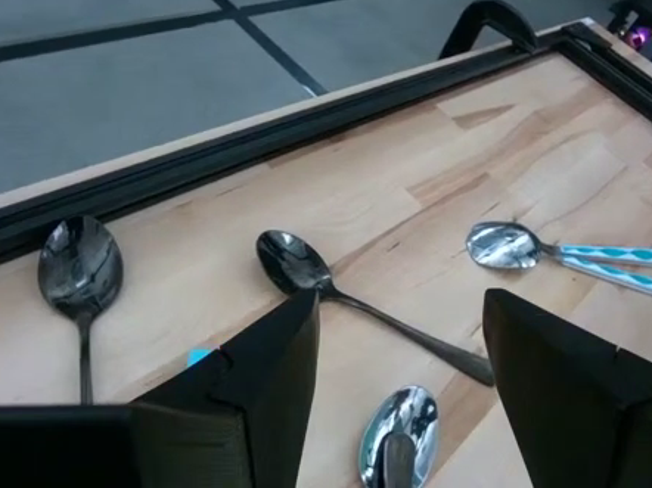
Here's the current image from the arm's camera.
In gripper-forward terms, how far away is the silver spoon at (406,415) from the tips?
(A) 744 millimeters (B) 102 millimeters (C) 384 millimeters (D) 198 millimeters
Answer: B
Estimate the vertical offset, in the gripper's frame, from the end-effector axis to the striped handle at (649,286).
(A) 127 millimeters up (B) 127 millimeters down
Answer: B
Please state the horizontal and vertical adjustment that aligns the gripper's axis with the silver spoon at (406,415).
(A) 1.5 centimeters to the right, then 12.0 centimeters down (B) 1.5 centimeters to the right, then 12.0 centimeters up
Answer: A
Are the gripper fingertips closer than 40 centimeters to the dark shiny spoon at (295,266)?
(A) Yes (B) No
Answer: A
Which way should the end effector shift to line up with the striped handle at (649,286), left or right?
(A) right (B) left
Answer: A
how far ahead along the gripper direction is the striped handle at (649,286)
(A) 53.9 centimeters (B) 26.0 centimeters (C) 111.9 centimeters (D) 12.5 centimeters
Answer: B
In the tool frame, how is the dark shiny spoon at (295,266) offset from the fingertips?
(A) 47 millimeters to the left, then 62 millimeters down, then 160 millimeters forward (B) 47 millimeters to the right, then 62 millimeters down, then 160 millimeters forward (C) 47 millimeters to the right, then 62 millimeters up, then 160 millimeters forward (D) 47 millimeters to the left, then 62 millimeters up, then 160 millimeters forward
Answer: A
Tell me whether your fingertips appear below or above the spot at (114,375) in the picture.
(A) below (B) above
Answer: B
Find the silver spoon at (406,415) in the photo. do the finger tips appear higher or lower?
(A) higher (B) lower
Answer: A
